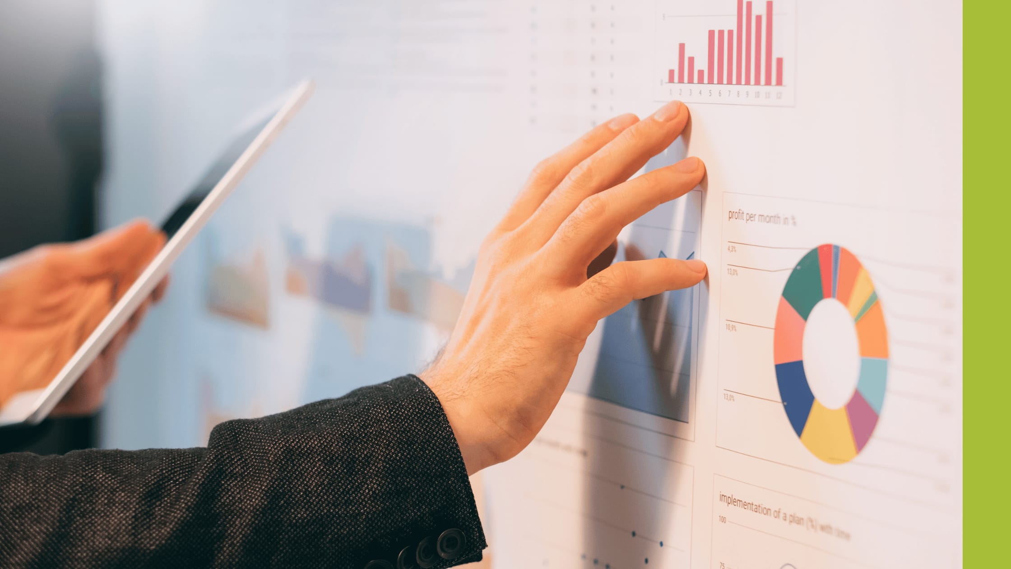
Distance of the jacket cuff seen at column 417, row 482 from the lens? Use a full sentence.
In camera coordinates, the jacket cuff seen at column 417, row 482 has a depth of 50.2 centimetres.
